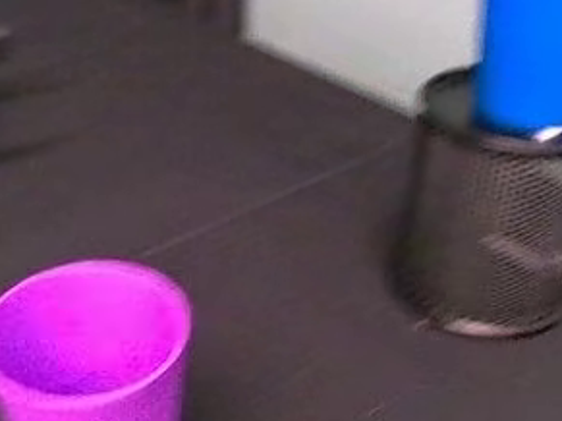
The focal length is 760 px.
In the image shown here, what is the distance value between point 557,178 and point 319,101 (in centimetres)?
27.6

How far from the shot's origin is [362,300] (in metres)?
0.37

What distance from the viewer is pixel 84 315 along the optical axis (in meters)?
0.25

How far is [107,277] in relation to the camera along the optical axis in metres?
0.24

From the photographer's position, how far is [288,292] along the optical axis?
377 mm

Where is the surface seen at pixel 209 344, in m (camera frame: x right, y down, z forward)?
(-0.033, 0.061, 0.341)

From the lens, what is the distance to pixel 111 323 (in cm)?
25.4

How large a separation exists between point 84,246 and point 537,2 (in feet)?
0.80

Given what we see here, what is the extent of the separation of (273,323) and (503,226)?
0.11 m

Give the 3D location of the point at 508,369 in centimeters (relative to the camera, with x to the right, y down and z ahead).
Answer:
(9.9, 7.0, 33.8)

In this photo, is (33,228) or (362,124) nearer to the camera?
(33,228)

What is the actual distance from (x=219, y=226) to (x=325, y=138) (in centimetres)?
12.8

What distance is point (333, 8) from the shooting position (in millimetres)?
964

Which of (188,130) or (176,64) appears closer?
(188,130)

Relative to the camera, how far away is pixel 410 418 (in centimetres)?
31.1

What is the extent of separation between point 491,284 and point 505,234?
27 millimetres

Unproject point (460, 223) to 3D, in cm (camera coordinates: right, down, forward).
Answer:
(7.5, 0.6, 33.1)

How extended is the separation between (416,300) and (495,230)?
2.34 inches

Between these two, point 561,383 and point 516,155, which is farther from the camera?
point 561,383

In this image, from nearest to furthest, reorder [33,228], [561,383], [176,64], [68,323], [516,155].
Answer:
[68,323]
[516,155]
[561,383]
[33,228]
[176,64]

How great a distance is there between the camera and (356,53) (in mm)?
955

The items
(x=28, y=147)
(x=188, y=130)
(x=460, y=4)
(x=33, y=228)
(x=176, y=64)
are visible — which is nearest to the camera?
(x=33, y=228)

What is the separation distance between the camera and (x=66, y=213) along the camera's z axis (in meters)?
0.42
